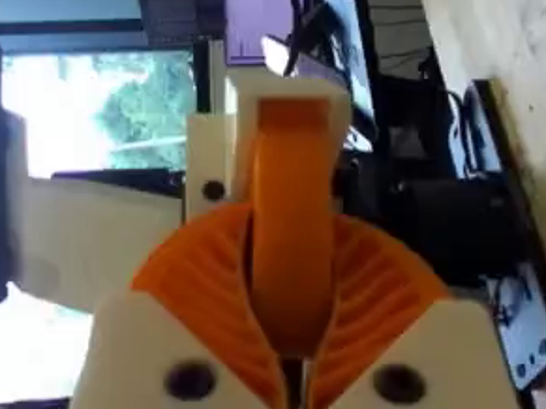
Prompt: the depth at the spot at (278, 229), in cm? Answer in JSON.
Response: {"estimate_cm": 15}

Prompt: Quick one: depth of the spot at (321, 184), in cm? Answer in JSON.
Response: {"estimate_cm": 15}

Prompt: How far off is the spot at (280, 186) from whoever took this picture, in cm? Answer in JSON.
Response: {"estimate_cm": 15}

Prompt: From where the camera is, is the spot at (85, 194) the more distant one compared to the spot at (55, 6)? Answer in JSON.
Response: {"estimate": false}

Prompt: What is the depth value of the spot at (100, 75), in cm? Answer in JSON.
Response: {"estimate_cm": 334}

